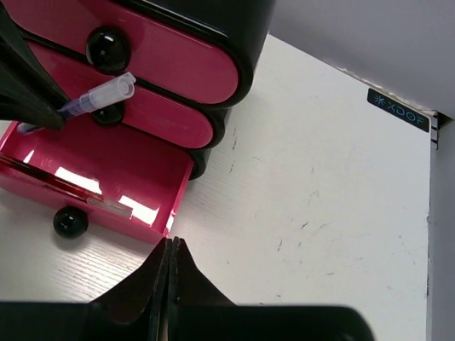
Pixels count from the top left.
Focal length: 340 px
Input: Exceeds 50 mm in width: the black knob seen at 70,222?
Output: No.
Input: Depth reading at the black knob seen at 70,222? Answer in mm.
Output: 291
